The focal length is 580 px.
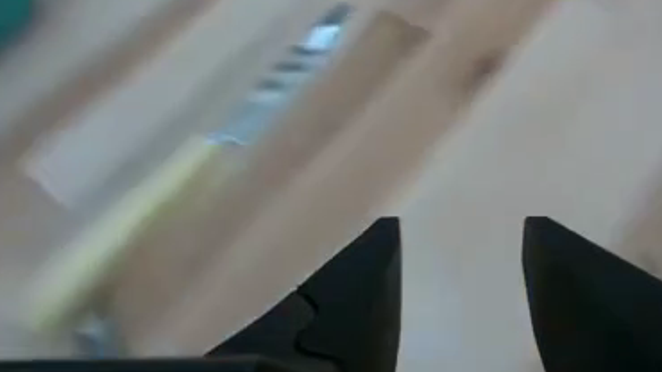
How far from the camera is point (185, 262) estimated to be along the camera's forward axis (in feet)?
0.897

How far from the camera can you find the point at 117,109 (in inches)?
13.04

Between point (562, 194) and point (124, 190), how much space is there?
0.689ft

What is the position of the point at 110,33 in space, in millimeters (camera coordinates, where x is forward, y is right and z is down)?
(366, -132, -94)

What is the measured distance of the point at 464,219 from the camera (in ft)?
0.816

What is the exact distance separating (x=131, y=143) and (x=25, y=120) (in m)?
0.072

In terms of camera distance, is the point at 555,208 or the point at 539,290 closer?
the point at 539,290

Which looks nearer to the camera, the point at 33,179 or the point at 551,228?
the point at 551,228

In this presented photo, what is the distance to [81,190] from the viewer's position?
30.9cm

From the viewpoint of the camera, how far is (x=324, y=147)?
0.936 feet

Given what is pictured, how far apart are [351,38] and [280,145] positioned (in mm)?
75

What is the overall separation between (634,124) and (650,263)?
68mm

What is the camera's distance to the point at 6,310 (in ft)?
0.933

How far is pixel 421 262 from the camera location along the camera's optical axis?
0.802 feet

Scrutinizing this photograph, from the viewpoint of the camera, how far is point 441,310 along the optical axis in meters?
0.233

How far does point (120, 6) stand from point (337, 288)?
1.153 feet

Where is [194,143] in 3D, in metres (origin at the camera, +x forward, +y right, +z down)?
(0.306, -0.068, -0.022)

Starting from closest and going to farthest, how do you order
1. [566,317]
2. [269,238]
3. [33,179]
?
[566,317] → [269,238] → [33,179]

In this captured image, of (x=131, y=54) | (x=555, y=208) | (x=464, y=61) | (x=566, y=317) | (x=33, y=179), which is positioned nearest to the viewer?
(x=566, y=317)

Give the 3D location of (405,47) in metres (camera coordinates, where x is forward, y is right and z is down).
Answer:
(0.304, 0.040, -0.074)

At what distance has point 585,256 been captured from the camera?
83 mm

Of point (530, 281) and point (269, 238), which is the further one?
point (269, 238)

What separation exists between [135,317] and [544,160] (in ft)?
0.630
